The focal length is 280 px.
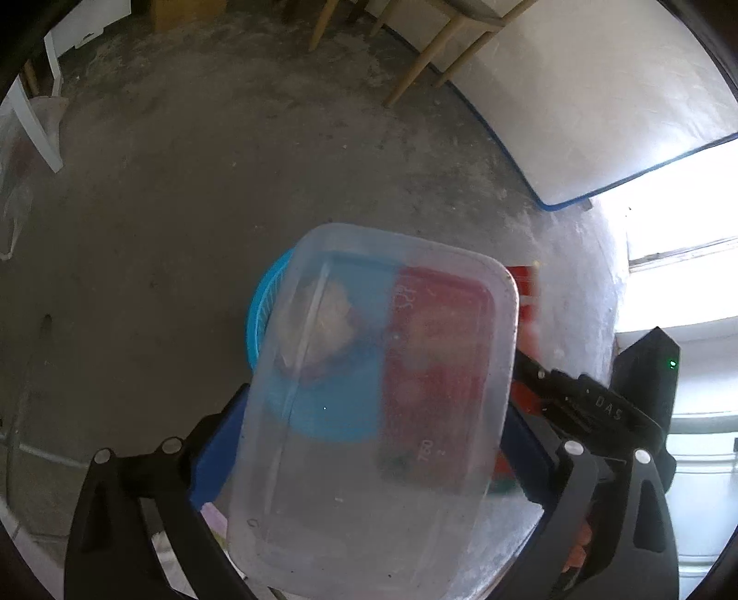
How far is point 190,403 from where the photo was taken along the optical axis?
0.413 meters

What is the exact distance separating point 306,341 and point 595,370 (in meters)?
1.494

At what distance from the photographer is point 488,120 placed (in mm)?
825

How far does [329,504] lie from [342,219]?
564mm

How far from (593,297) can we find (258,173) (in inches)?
57.89

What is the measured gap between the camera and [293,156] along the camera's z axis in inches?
21.35

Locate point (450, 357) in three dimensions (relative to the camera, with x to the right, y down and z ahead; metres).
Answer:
(0.026, 0.014, 0.086)

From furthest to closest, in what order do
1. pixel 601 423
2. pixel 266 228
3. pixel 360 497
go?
pixel 266 228 → pixel 601 423 → pixel 360 497

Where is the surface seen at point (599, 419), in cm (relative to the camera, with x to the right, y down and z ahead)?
(12.7, 5.9, 11.0)

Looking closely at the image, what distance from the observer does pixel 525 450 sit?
0.235 ft

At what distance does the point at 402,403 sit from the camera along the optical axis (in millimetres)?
81

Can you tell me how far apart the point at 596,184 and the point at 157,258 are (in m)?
1.292

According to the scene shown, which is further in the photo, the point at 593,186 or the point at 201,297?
the point at 593,186

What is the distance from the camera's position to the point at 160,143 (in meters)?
0.414

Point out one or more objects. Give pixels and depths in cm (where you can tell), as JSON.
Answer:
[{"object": "rough grey concrete floor", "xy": [185, 208], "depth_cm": 43.9}, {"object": "round blue mesh basket", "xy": [263, 319]}, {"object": "red snack bag", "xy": [524, 296]}]

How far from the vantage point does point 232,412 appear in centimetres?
8.7

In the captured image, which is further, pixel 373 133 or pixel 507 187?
pixel 507 187

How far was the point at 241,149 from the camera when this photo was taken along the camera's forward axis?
0.494 metres
